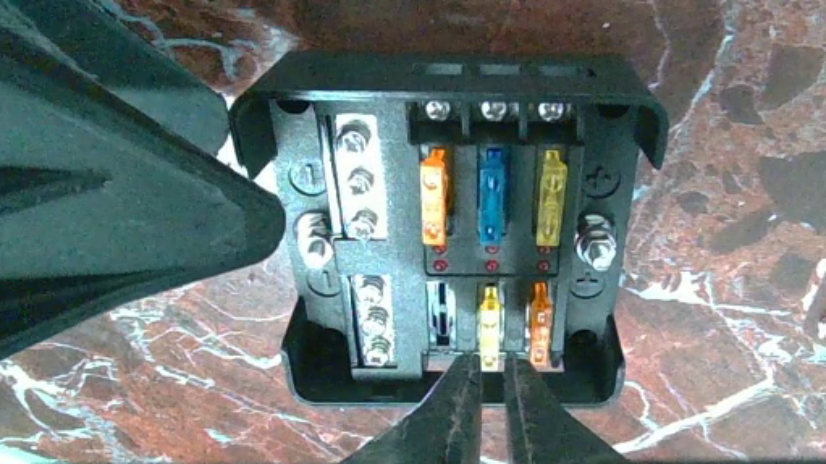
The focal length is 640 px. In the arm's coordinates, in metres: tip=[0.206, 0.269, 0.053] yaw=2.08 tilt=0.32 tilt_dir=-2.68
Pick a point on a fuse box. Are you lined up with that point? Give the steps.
Fuse box: pixel (455, 188)
Where the gripper would land: (474, 329)
Gap right in the image ≈ -0.004 m
Gap up in the image ≈ 0.039 m
Image right, in the arm's axes = (cos(yaw), sin(yaw)) = (cos(2.08), sin(2.08)) = (-0.487, 0.873)
Image up, in the arm's axes = (-sin(yaw), cos(yaw)) = (-0.873, -0.487)
Move = gap right · image right + gap up · image up = -0.004 · (-0.487, 0.873) + 0.039 · (-0.873, -0.487) = (-0.032, -0.022) m
Goal = tip + move = (0.206, 0.269) + (-0.032, -0.022) = (0.174, 0.247) m
Length of the move = √((-0.032)² + (-0.022)²) = 0.039 m
Lined up (within 0.02 m)? 0.039 ≥ 0.02, so no
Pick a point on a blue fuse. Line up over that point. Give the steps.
Blue fuse: pixel (495, 162)
Where the gripper would land: (474, 329)
Gap right in the image ≈ 0.005 m
Gap up in the image ≈ 0.046 m
Image right, in the arm's axes = (cos(yaw), sin(yaw)) = (cos(2.08), sin(2.08)) = (-0.487, 0.873)
Image up, in the arm's axes = (-sin(yaw), cos(yaw)) = (-0.873, -0.487)
Move = gap right · image right + gap up · image up = 0.005 · (-0.487, 0.873) + 0.046 · (-0.873, -0.487) = (-0.043, -0.018) m
Goal = tip + move = (0.206, 0.269) + (-0.043, -0.018) = (0.163, 0.251) m
Length of the move = √((-0.043)² + (-0.018)²) = 0.047 m
Already lined up (within 0.02 m)? 0.047 ≥ 0.02, so no
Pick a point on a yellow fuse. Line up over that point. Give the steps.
Yellow fuse: pixel (555, 172)
Where the gripper would land: (474, 329)
Gap right in the image ≈ 0.018 m
Gap up in the image ≈ 0.045 m
Image right, in the arm's axes = (cos(yaw), sin(yaw)) = (cos(2.08), sin(2.08)) = (-0.487, 0.873)
Image up, in the arm's axes = (-sin(yaw), cos(yaw)) = (-0.873, -0.487)
Move = gap right · image right + gap up · image up = 0.018 · (-0.487, 0.873) + 0.045 · (-0.873, -0.487) = (-0.048, -0.006) m
Goal = tip + move = (0.206, 0.269) + (-0.048, -0.006) = (0.158, 0.263) m
Length of the move = √((-0.048)² + (-0.006)²) = 0.048 m
Already lined up (within 0.02 m)? 0.048 ≥ 0.02, so no
